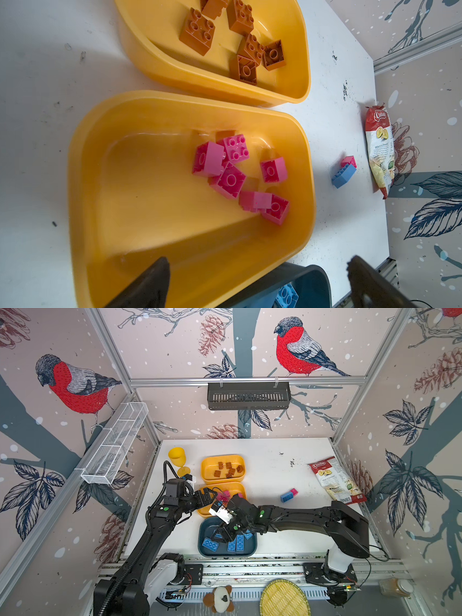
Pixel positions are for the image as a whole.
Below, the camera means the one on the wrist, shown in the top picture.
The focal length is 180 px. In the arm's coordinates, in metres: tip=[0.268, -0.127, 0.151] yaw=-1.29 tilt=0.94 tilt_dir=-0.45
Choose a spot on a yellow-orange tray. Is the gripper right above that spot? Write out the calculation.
Yellow-orange tray: at (82, 170)
Going straight down, the gripper lands at: (171, 230)
Offset right in the picture ~ -0.073 m
Offset up in the picture ~ 0.046 m
Picture right, in the arm's axes = (cos(yaw), sin(yaw)) = (cos(-1.29), sin(-1.29)) = (0.277, -0.961)
Picture up, in the arm's axes = (-sin(yaw), cos(yaw)) = (0.961, 0.277)
Move = offset right * picture right + offset up * picture up = -0.073 * (0.277, -0.961) + 0.046 * (0.961, 0.277) = (0.024, 0.083) m
Goal = tip + move = (0.268, -0.127) + (0.024, 0.083) = (0.292, -0.044) m
Length of the move = sqrt(0.024**2 + 0.083**2) = 0.086 m
Lined up (within 0.02 m)? 0.086 >= 0.02, so no
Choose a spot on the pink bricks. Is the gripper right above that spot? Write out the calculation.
Pink bricks: at (230, 181)
Going straight down, the gripper lands at: (171, 230)
Offset right in the picture ~ 0.058 m
Offset up in the picture ~ 0.050 m
Picture right, in the arm's axes = (cos(yaw), sin(yaw)) = (cos(-1.29), sin(-1.29)) = (0.277, -0.961)
Picture up, in the arm's axes = (-sin(yaw), cos(yaw)) = (0.961, 0.277)
Move = offset right * picture right + offset up * picture up = 0.058 * (0.277, -0.961) + 0.050 * (0.961, 0.277) = (0.064, -0.042) m
Goal = tip + move = (0.268, -0.127) + (0.064, -0.042) = (0.332, -0.169) m
Length of the move = sqrt(0.064**2 + (-0.042)**2) = 0.077 m
Lined up (within 0.02 m)? 0.077 >= 0.02, so no
